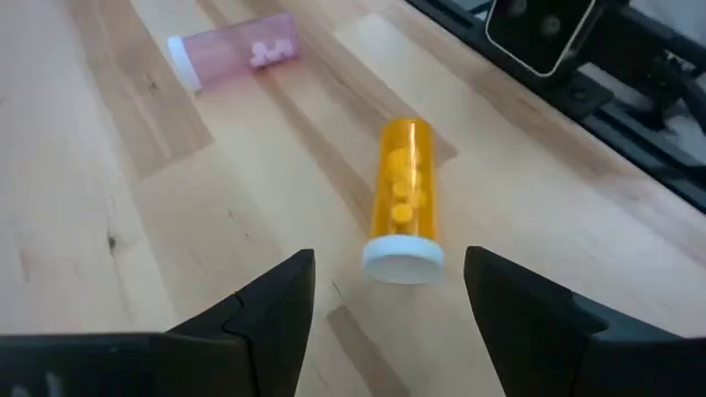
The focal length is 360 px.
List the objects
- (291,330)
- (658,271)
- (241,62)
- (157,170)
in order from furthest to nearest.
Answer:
(241,62)
(157,170)
(658,271)
(291,330)

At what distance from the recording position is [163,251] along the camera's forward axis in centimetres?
14.2

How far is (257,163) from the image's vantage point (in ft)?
0.53

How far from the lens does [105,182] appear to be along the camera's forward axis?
6.34 inches

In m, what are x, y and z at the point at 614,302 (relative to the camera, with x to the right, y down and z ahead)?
(0.090, 0.035, 0.123)

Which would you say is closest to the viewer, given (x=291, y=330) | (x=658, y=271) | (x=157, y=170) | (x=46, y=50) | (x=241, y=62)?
(x=291, y=330)

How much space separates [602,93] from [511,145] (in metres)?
0.06

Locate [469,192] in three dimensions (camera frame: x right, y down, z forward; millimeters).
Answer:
(47, -4, 150)

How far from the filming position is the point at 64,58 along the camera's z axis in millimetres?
209

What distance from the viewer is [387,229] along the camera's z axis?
0.12 m

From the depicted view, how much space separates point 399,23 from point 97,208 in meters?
0.19

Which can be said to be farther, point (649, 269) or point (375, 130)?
point (375, 130)

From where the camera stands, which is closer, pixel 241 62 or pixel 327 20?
pixel 241 62

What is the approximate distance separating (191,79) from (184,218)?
0.243 feet

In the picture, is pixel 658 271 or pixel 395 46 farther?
pixel 395 46

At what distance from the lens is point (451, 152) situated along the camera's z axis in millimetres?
161

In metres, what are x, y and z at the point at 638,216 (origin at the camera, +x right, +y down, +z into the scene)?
(0.112, 0.006, 0.140)

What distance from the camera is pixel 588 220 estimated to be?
0.14m

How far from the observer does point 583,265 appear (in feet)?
0.43

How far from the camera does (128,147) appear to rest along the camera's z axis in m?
0.17

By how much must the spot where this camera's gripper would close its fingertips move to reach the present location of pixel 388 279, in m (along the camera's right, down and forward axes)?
(0.002, 0.009, 0.020)

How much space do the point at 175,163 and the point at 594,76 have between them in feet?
0.67

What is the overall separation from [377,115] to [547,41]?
0.08 m

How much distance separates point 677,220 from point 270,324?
0.16 m

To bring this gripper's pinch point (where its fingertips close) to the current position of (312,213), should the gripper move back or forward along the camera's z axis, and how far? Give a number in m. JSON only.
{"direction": "forward", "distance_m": 0.038}

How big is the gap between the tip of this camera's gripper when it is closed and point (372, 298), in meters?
0.03

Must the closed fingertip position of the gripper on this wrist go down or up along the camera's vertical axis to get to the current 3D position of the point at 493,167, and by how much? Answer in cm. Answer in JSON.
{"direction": "up", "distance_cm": 3.4}
